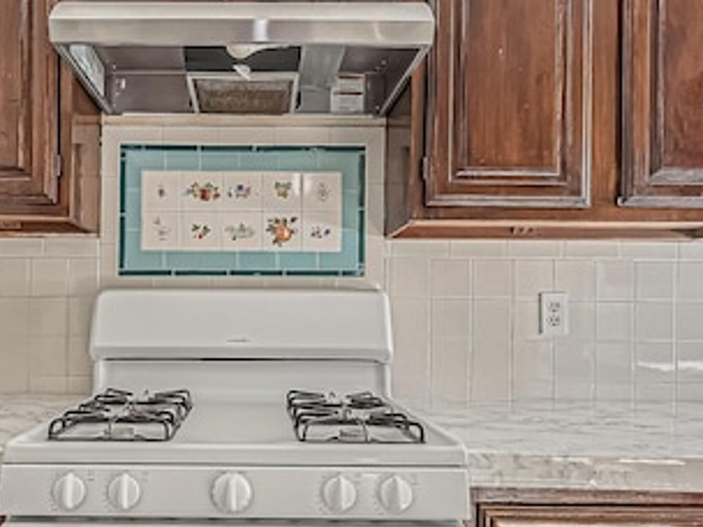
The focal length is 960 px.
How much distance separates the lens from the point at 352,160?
90.2 inches

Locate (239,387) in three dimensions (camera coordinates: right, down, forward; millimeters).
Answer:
(-255, 280, 2160)

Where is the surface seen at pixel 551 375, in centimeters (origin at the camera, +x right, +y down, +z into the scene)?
(46, 26, 232)

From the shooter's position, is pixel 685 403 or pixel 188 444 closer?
pixel 188 444

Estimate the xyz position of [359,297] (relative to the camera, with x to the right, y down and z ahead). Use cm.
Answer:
(1, 8, 222)

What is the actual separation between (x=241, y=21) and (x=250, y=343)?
0.75 m

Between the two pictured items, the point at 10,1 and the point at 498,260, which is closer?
the point at 10,1

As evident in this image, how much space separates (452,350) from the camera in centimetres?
230

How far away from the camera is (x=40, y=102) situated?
1.84 meters

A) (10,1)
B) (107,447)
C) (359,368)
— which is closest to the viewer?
(107,447)

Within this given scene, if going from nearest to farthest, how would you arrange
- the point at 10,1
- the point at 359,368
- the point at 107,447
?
the point at 107,447
the point at 10,1
the point at 359,368

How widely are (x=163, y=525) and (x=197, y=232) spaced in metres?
0.86

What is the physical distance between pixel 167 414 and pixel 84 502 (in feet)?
0.84

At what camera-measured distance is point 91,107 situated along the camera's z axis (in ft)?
6.75

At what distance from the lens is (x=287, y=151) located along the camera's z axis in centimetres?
227

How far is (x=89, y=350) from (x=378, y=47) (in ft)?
3.14

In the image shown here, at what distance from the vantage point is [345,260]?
2283mm

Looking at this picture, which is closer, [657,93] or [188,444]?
[188,444]

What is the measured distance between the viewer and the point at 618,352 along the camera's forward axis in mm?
2347

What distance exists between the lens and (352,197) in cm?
229

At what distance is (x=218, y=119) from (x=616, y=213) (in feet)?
2.97

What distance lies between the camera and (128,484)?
60.4 inches

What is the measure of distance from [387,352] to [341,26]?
784 mm
